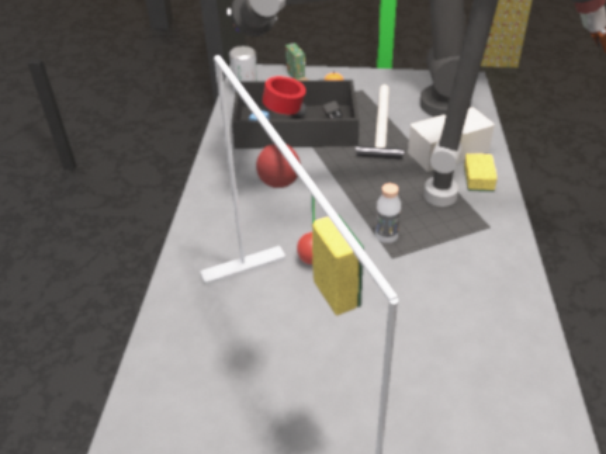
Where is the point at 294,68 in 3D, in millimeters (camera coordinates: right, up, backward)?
(-23, 441, -1732)

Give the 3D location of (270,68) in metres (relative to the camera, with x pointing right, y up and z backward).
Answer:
(-0.093, 0.465, -1.830)

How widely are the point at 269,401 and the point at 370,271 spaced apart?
1.578 ft

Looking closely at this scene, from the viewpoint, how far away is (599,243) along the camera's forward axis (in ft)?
7.817

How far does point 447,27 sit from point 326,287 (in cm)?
95.8

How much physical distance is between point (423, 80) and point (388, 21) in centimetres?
115.6

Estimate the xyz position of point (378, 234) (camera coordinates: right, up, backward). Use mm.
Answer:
(153, -14, -1250)

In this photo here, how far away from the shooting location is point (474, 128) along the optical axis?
1.416 m

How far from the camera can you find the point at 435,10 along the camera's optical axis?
1.450m

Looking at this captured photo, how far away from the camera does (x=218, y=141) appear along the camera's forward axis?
154.8cm

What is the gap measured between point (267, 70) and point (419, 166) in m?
0.613

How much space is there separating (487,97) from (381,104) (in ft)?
1.031

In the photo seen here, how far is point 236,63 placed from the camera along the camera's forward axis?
163.4 cm

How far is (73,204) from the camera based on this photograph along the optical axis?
2662 millimetres

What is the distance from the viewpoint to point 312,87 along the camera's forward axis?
5.317ft

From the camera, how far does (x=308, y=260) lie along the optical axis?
1.190 m

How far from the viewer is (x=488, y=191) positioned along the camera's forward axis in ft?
4.494
